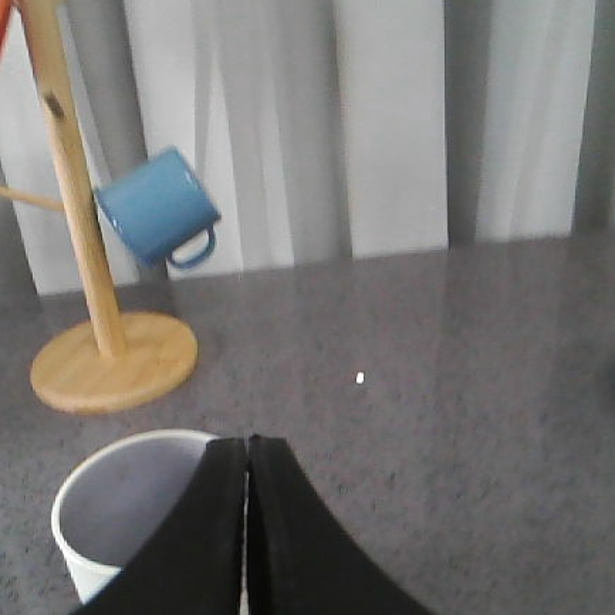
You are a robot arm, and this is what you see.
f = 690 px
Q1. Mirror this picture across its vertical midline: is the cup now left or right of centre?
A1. Right

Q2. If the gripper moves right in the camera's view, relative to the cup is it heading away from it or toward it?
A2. Away from it

